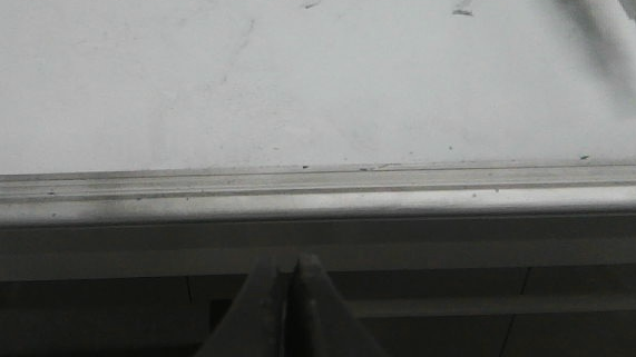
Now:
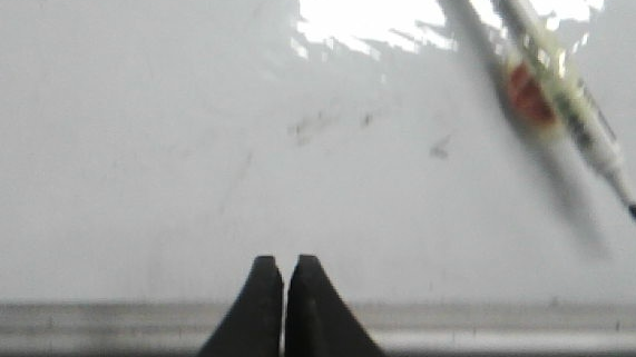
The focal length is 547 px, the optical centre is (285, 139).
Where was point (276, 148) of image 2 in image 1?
[283, 11]
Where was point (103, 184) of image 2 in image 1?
[98, 52]
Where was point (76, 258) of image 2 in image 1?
[74, 128]
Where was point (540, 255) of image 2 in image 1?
[572, 115]
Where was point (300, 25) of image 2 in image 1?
out of view
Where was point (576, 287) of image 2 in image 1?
[610, 148]
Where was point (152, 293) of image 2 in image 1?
[155, 162]
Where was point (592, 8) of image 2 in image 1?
out of view
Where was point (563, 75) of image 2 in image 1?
out of view
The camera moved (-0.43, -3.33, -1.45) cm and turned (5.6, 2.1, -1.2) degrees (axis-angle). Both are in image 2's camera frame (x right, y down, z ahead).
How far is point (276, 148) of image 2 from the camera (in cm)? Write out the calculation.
Match in image 1: (283, 11)
Lens distortion: small
Without the rotation = (283, 11) rotated by (-5.6, -2.1, 1.2) degrees = (265, 66)
Parallax in y = 66 - 148 = -82 px
Pixels from centre = 66 - 139 = -73 px
Depth = (focal length · move down - pixels from centre · move ahead) / parallax = (547 · (-3.33) - (-73) · (-1.45)) / (-82) = (-1821.51 - 105.85) / (-82) = -1927.36 / (-82) = 23.5 cm
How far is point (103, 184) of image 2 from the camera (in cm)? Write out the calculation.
Match in image 1: (98, 52)
Lens distortion: small
Without the rotation = (98, 52) rotated by (-5.6, -2.1, 1.2) degrees = (79, 101)
Parallax in y = 101 - 184 = -83 px
Pixels from centre = 101 - 139 = -38 px
Depth = (focal length · move down - pixels from centre · move ahead) / parallax = (547 · (-3.33) - (-38) · (-1.45)) / (-83) = (-1821.51 - 55.1) / (-83) = -1876.61 / (-83) = 22.6 cm
